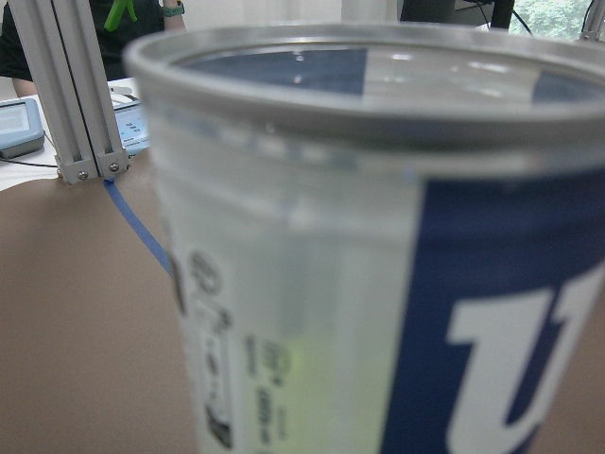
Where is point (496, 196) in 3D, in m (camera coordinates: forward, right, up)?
(0.128, 0.057, 0.010)

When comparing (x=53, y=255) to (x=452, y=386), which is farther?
(x=53, y=255)

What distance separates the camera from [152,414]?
10.02 inches

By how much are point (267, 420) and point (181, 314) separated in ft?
0.624

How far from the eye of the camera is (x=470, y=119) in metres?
0.128

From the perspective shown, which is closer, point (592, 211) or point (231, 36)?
point (592, 211)

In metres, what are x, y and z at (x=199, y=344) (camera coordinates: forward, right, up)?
(0.158, -0.037, -0.042)

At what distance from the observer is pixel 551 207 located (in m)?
0.138

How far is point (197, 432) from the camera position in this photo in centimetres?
24.1

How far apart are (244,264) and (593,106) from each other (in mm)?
136

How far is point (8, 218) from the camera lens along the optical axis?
0.414 m

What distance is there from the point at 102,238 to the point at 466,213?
34.9 cm

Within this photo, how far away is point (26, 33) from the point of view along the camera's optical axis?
38.1 centimetres

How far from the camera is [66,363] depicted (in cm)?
28.2

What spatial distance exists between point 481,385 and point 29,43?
44.1cm

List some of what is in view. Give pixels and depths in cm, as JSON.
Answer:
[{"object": "holder", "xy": [396, 284], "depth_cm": 12.2}]

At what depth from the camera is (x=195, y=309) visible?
0.155m
